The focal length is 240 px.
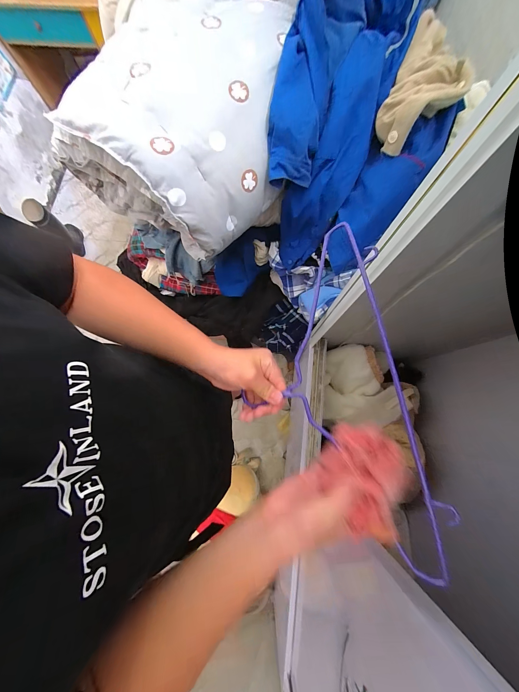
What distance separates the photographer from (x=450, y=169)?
0.880ft

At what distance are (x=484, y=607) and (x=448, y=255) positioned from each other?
2.694 feet

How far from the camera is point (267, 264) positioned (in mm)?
896

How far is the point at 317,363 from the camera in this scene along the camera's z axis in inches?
37.85

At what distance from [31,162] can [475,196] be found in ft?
7.231

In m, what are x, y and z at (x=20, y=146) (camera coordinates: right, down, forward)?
(-1.375, -1.149, 1.384)

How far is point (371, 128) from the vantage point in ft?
1.862

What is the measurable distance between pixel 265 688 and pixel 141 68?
165.0 cm

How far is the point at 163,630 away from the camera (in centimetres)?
25.1

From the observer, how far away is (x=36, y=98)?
136.5 cm

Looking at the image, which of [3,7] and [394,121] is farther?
[3,7]

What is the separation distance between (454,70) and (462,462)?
110.7cm

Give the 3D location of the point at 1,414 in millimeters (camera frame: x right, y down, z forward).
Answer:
(-254, 66, 240)

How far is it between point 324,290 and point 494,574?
0.859m

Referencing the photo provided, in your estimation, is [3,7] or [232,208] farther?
[3,7]

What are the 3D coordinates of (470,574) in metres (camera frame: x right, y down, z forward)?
(0.556, 0.600, 0.651)

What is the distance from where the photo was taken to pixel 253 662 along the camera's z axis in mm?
815

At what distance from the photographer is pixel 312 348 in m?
0.950

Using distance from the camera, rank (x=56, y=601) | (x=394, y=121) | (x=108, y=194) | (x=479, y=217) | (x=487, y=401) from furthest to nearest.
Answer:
(x=487, y=401) > (x=108, y=194) > (x=394, y=121) > (x=479, y=217) > (x=56, y=601)

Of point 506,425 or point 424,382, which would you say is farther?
point 424,382

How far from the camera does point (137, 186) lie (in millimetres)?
544

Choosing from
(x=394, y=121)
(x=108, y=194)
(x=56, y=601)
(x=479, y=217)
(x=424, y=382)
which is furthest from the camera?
(x=424, y=382)

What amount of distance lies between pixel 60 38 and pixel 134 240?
1.235 meters
